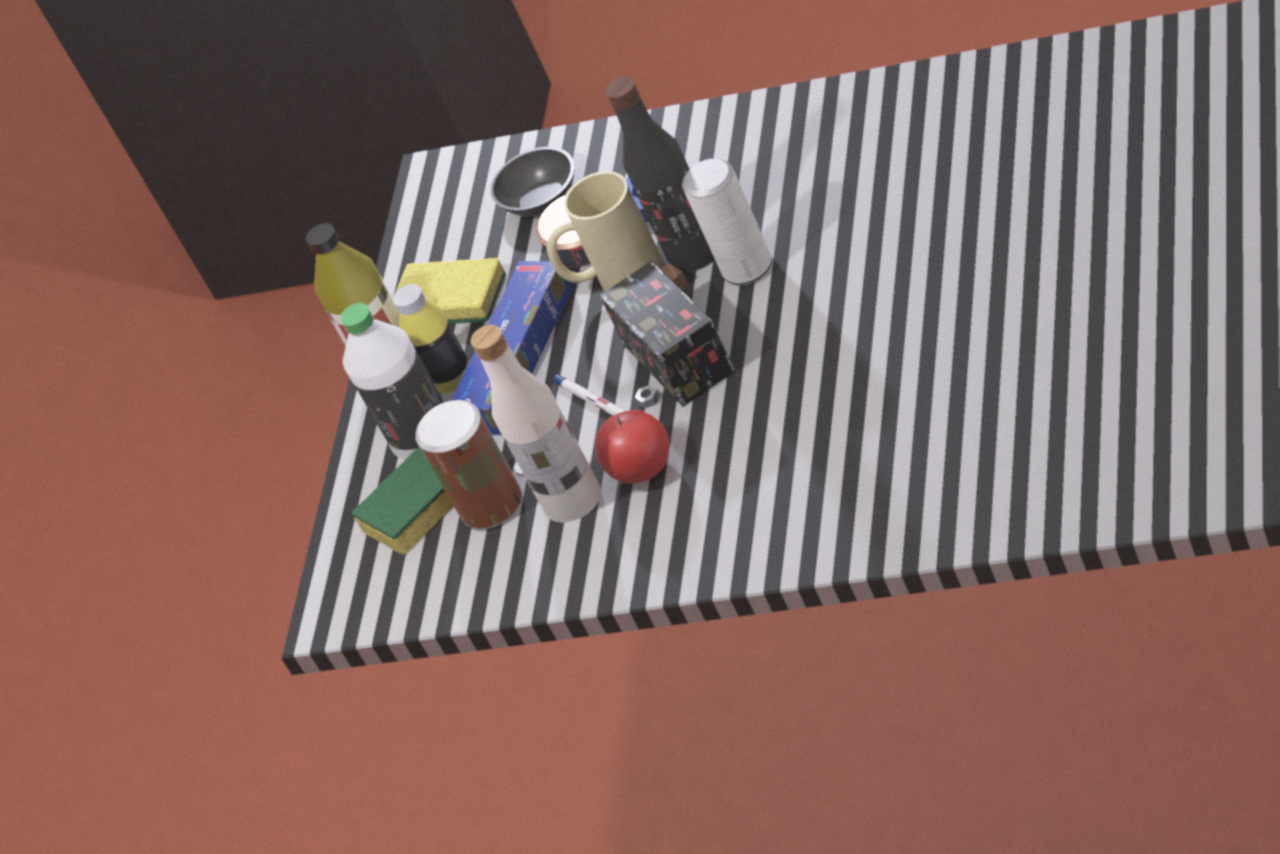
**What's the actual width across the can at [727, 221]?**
5 centimeters.

